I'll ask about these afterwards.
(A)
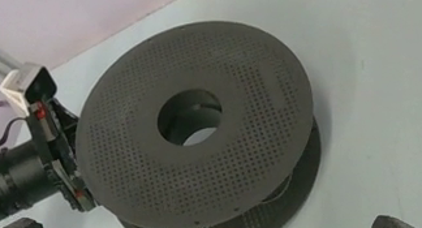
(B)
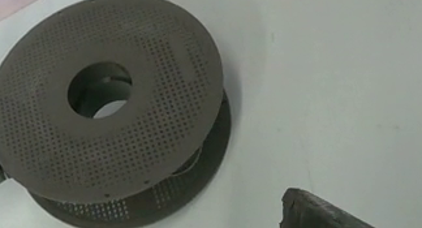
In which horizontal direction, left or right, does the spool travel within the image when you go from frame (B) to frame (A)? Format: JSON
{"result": "right"}

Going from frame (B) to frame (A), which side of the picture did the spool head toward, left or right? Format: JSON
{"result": "right"}

